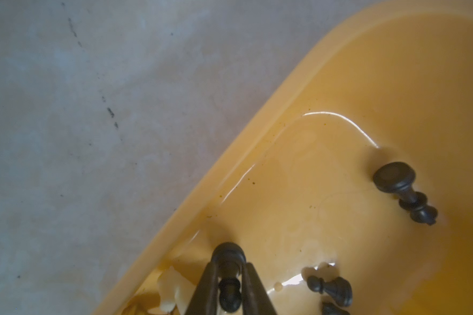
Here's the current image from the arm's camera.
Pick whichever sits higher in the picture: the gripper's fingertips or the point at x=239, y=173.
the point at x=239, y=173
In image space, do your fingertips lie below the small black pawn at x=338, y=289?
no
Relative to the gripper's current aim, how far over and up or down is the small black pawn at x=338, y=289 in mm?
73 to the right, 28 down
